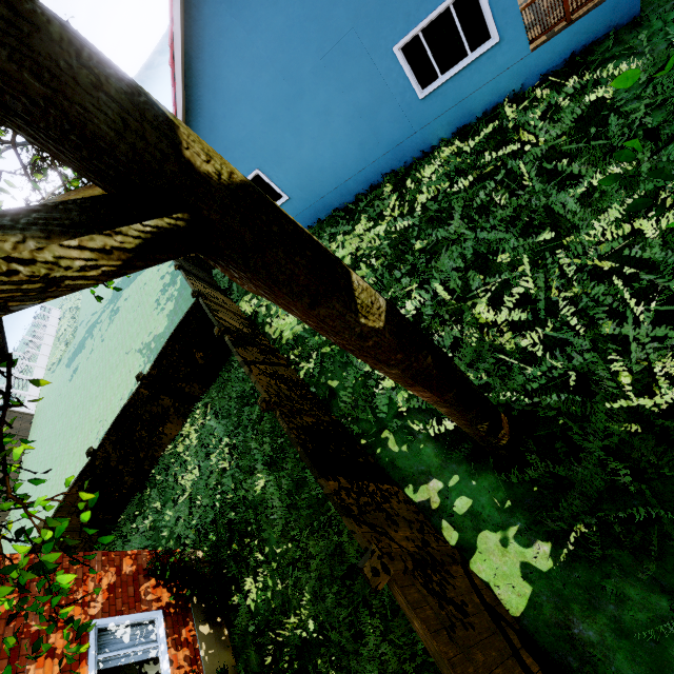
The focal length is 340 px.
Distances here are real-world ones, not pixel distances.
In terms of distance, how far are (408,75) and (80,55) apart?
9656 mm

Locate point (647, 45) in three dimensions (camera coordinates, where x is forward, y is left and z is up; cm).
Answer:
(695, -640, 601)

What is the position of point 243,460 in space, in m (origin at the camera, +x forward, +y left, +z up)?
(9.61, 2.66, -3.53)

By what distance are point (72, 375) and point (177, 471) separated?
82.5ft

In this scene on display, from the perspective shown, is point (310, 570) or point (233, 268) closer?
point (233, 268)

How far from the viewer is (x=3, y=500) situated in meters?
3.55

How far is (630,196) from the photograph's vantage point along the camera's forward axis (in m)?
5.84

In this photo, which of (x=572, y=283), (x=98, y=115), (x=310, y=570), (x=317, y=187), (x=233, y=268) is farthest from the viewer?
(x=317, y=187)

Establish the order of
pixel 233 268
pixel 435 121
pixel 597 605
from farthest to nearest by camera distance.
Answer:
1. pixel 435 121
2. pixel 597 605
3. pixel 233 268

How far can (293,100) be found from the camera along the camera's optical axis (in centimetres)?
904

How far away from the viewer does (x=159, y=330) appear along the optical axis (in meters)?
19.5

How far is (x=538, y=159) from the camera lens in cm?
783

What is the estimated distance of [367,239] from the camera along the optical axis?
10.6m

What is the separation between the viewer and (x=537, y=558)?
4891 mm

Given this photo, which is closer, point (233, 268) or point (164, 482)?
point (233, 268)

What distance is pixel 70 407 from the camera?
25.6 m

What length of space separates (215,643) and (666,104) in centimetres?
1419

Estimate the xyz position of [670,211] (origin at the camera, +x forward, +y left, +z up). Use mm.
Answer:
(5762, -5699, 2152)

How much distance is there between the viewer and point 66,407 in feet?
86.2

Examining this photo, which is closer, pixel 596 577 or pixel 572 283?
pixel 596 577

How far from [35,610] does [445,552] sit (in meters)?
4.92

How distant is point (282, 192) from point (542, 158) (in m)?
7.65

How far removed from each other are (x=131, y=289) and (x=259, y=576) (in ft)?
90.5
